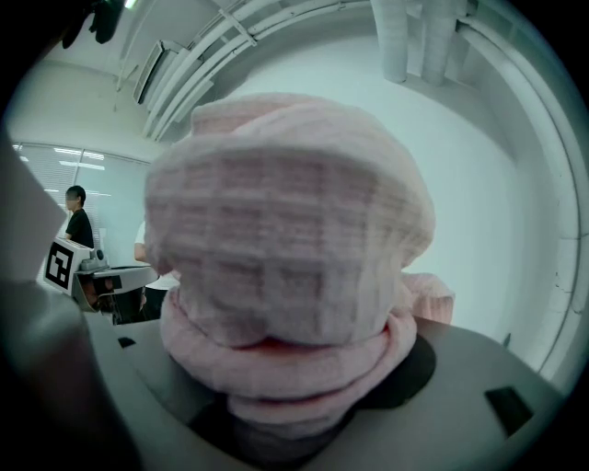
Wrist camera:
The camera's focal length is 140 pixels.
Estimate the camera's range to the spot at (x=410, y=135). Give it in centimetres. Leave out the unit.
39.3
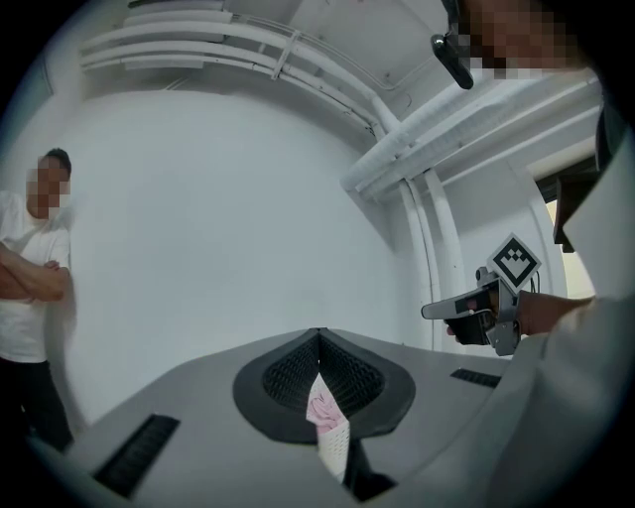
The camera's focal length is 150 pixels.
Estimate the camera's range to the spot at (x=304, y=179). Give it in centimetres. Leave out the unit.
86.7
